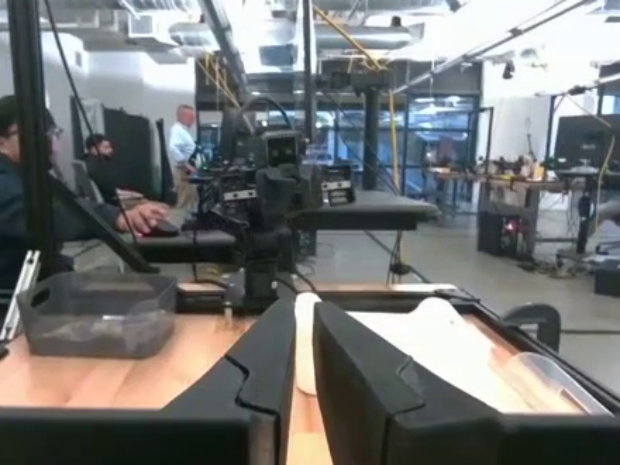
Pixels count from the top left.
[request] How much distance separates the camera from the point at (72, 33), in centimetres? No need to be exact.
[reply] 452 cm.
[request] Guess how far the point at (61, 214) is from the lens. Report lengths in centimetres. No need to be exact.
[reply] 76 cm.
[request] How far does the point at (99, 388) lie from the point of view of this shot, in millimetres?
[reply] 504 mm.
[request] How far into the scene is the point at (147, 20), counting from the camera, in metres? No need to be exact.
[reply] 4.63 m.
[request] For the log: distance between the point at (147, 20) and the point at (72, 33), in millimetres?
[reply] 776 mm.
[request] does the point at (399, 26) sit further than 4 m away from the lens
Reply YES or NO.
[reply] YES.
